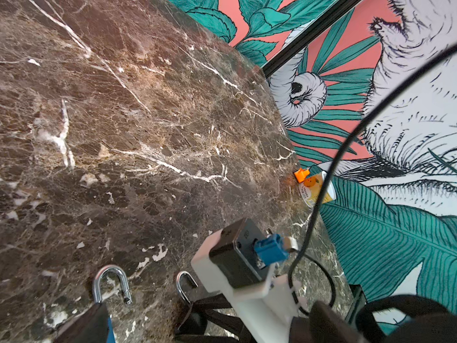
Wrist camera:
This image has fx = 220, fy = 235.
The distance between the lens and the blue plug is thirteen centimetres.
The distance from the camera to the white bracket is fourteen centimetres.
